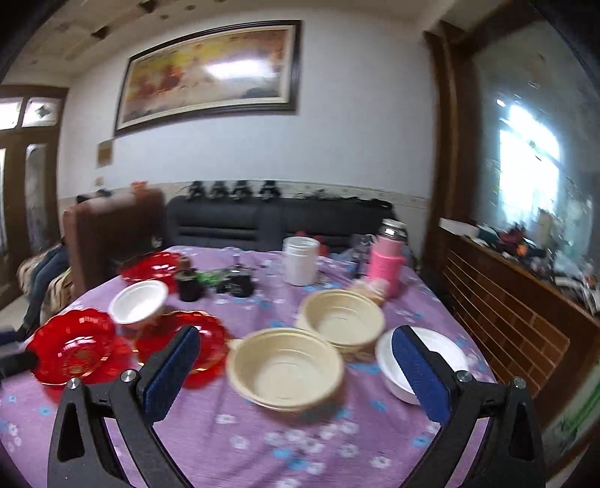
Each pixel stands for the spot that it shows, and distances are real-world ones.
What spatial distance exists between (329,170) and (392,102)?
2.722 feet

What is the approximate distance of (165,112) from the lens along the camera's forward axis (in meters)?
1.530

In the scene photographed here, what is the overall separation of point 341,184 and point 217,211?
963mm

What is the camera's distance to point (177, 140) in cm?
163.0

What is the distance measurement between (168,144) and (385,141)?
185.4cm

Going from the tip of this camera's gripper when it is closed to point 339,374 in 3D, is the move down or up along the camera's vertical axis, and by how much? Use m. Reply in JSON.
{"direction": "down", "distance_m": 0.105}

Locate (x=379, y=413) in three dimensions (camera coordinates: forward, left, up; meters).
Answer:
(0.239, -0.109, -0.203)

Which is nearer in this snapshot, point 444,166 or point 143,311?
point 143,311

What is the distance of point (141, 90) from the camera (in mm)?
1430

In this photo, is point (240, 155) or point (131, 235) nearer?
point (131, 235)

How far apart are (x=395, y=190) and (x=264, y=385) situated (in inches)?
71.02

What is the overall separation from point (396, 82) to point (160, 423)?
2.287 meters

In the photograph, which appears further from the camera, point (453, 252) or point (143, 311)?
point (453, 252)

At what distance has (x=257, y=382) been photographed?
29.0cm

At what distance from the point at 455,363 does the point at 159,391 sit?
37.9 cm

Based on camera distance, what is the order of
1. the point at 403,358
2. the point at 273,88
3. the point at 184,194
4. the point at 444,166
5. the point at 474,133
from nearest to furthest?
the point at 403,358 → the point at 474,133 → the point at 444,166 → the point at 273,88 → the point at 184,194

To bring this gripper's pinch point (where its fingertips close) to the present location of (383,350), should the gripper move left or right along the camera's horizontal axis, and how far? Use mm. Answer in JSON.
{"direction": "right", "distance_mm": 123}

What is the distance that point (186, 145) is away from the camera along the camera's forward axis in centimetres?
164.7

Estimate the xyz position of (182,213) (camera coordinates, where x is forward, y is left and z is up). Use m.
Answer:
(1.578, 0.861, 0.350)

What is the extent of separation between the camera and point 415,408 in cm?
24.1

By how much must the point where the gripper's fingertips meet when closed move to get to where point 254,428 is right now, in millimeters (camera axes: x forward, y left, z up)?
(90, 51, -166)

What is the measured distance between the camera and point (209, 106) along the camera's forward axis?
4.994ft

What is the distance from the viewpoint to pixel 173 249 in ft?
2.528

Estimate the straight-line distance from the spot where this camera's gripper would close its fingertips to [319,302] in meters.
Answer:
0.307

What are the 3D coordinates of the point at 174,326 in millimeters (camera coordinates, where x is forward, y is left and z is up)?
(367, 223, -122)

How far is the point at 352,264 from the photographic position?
73.5 centimetres

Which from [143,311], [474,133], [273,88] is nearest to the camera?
[143,311]
